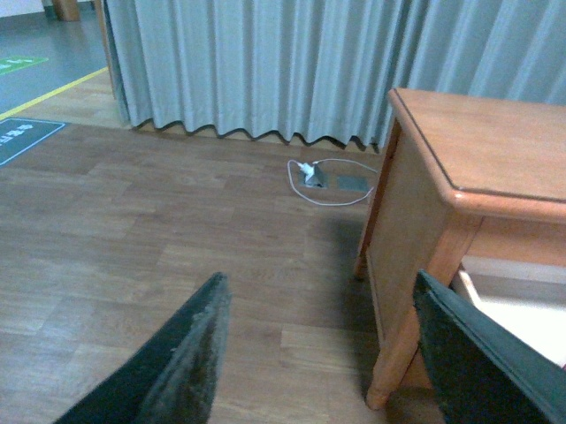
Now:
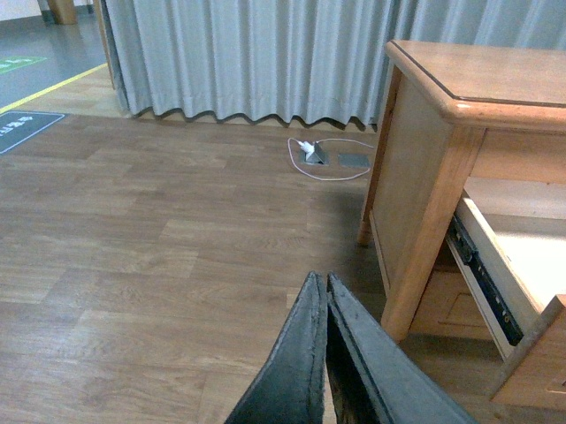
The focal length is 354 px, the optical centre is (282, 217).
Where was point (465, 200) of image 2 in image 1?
[461, 273]
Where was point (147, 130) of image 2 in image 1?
[147, 143]
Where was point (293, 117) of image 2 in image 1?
[293, 135]
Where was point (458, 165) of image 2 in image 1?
[455, 246]
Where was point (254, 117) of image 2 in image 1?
[254, 134]
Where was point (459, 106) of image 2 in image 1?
[457, 196]
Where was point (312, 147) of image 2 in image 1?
[312, 168]
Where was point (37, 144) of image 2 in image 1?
[36, 156]
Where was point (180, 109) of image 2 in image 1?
[181, 122]
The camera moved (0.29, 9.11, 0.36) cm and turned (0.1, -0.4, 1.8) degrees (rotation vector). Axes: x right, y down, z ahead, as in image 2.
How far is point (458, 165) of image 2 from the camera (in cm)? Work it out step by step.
In image 1: (455, 246)
Lens distortion: small
With the camera's turn undone = (455, 246) rotated by (-0.1, 0.4, -1.8) degrees = (459, 241)
Parallax in y = 241 - 165 = 76 px
Pixels from centre = 241 - 217 = 24 px
Depth = (focal length * move down - pixels from centre * move ahead) / parallax = (354 * 9.11 - 24 * 0.36) / 76 = (3224.94 - 8.64) / 76 = 3216.3 / 76 = 42.3 cm
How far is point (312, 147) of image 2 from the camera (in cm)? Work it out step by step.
In image 1: (312, 168)
Lens distortion: small
With the camera's turn undone = (312, 168) rotated by (-0.1, 0.4, -1.8) degrees = (313, 168)
Parallax in y = 168 - 147 = 21 px
Pixels from centre = 168 - 217 = -49 px
Depth = (focal length * move down - pixels from centre * move ahead) / parallax = (354 * 9.11 - (-49) * 0.36) / 21 = (3224.94 - (-17.64)) / 21 = 3242.58 / 21 = 154.4 cm
